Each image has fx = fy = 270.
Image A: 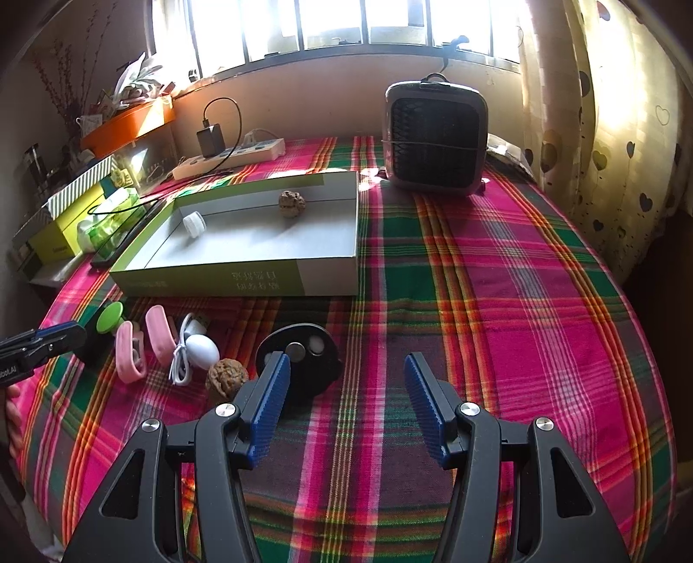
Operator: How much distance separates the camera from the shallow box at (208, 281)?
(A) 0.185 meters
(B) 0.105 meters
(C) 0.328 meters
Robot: (A)
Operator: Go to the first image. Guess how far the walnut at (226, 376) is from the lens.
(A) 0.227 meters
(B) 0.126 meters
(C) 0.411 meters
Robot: (B)
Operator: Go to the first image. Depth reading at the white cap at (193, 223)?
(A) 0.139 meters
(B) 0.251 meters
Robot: (B)
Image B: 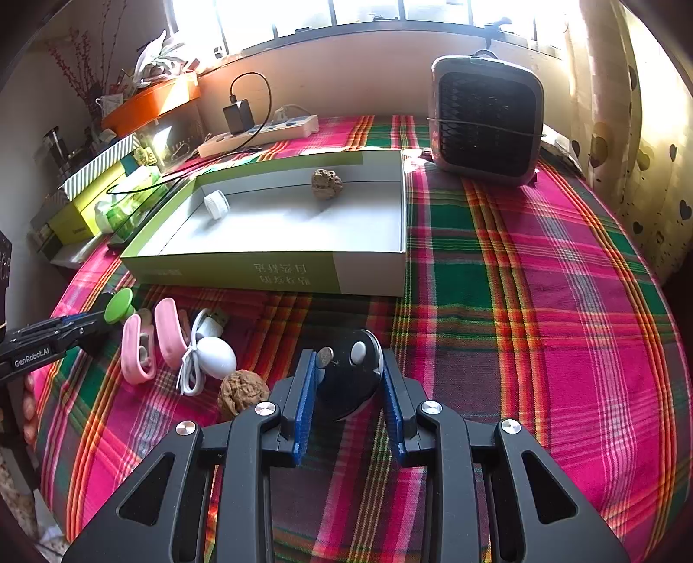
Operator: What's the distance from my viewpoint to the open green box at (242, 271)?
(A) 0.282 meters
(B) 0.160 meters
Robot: (B)
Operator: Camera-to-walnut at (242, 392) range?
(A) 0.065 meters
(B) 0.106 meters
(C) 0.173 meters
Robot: (B)
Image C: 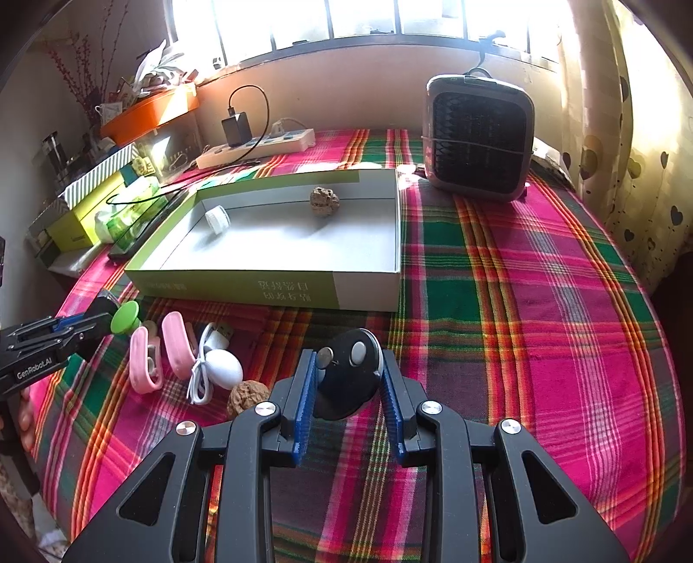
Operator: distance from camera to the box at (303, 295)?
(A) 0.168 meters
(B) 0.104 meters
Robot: (A)
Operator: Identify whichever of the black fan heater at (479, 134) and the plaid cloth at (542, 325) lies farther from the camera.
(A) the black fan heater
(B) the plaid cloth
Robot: (A)
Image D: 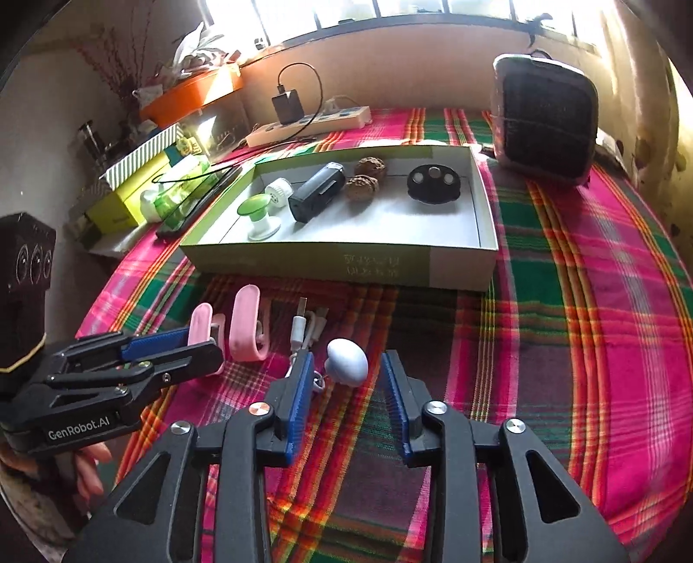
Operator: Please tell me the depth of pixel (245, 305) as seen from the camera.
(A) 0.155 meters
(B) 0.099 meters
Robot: (A)
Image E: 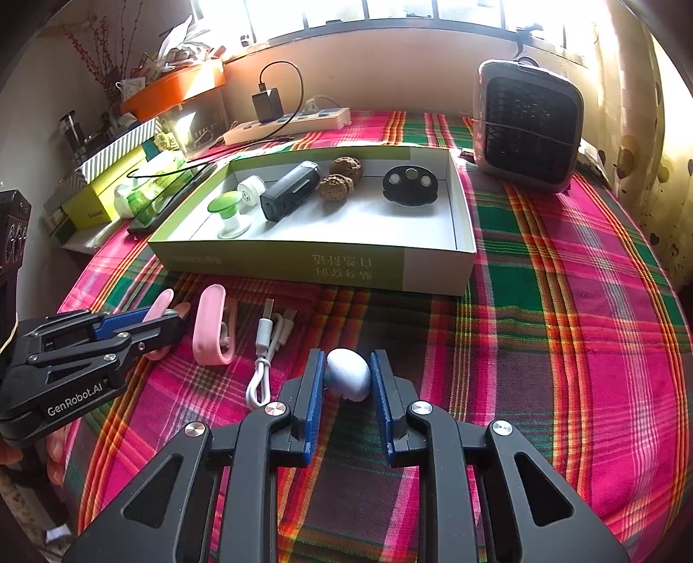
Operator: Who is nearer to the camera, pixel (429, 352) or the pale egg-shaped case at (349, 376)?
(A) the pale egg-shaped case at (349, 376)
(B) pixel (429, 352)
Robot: (A)
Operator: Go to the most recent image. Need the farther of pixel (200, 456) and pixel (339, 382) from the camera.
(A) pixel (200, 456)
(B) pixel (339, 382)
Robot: (B)
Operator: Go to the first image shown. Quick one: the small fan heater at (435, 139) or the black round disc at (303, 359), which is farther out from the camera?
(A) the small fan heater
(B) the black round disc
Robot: (A)
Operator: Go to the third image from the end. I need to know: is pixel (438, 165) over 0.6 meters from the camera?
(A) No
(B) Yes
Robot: (A)
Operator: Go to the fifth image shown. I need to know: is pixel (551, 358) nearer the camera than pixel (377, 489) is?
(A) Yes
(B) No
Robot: (B)
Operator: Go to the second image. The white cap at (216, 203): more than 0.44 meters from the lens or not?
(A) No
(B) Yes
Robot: (A)
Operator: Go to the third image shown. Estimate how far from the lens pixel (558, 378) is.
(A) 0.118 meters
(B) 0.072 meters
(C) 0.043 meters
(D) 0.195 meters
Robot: (A)
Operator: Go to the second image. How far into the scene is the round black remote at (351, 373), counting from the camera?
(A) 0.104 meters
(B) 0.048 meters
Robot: (A)
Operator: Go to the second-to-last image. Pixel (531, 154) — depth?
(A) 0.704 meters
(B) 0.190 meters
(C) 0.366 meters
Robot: (B)
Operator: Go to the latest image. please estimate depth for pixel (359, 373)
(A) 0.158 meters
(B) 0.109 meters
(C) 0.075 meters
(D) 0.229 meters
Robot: (B)
